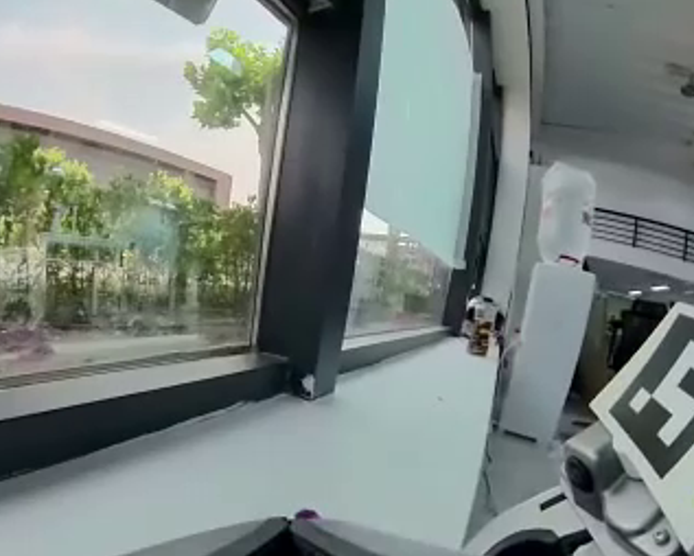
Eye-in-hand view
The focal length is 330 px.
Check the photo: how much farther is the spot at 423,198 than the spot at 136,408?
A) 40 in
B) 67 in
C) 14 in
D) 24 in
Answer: A
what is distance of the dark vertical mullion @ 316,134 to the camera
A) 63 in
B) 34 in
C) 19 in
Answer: C
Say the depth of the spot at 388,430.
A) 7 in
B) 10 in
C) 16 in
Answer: C
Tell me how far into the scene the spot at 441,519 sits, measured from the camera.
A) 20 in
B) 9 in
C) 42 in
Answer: B
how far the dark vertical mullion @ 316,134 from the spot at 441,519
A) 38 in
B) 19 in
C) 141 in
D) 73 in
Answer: B
